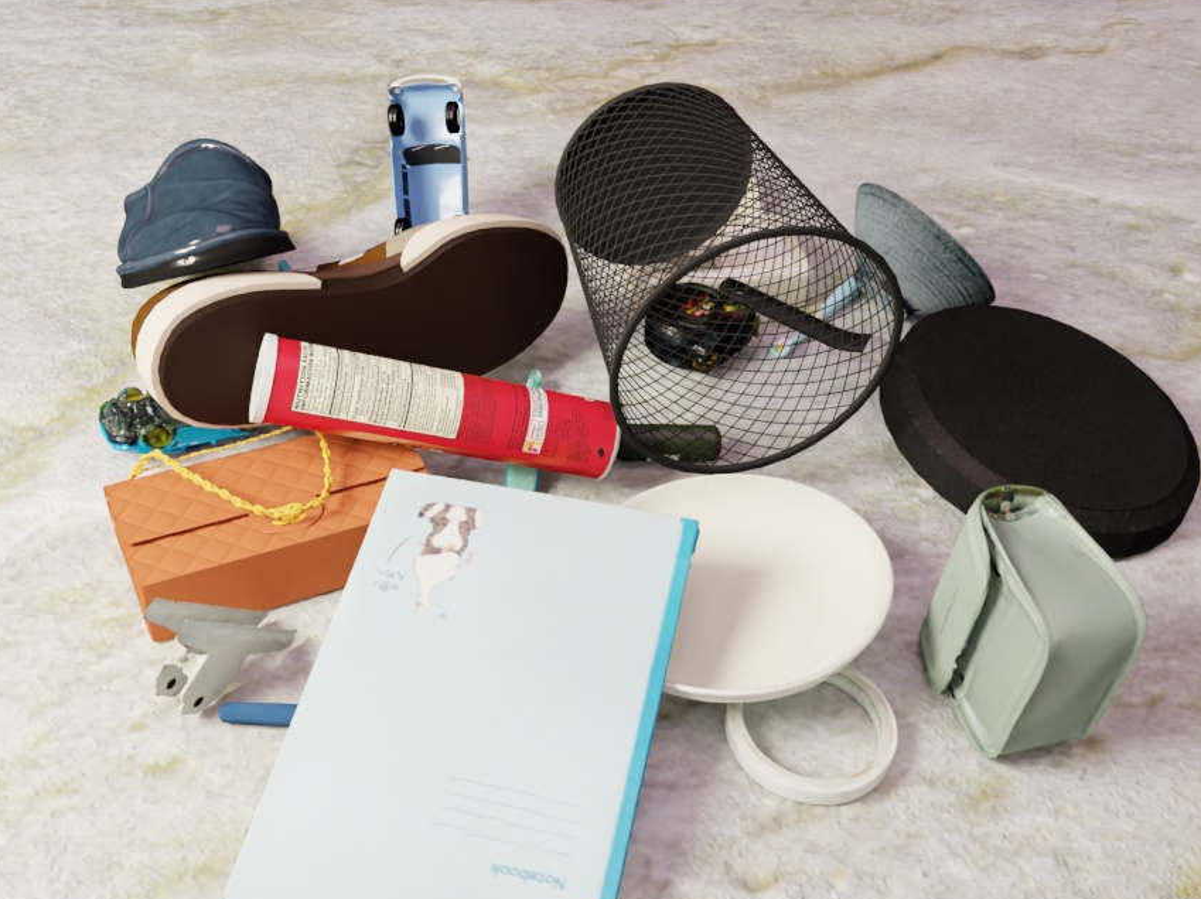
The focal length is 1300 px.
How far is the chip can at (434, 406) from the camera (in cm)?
77.8
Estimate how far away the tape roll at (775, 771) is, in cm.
70.3
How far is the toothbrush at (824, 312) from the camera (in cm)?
100.8
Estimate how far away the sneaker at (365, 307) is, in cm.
85.2
